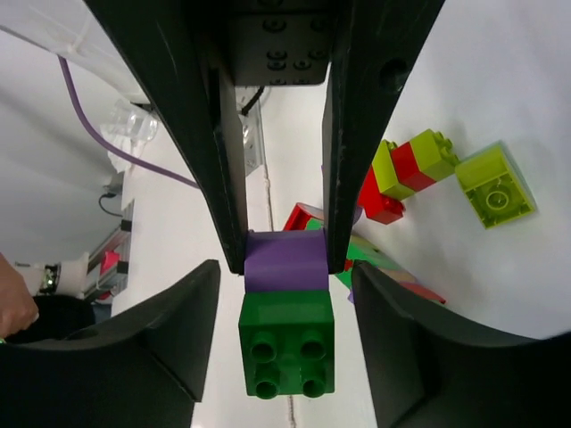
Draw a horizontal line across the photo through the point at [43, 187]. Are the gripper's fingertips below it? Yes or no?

Yes

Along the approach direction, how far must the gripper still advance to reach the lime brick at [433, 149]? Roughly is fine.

14cm

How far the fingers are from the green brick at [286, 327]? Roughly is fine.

4cm

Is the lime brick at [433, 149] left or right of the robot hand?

Right

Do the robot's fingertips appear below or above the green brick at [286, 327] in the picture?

Above

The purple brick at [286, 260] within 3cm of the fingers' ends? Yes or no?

Yes

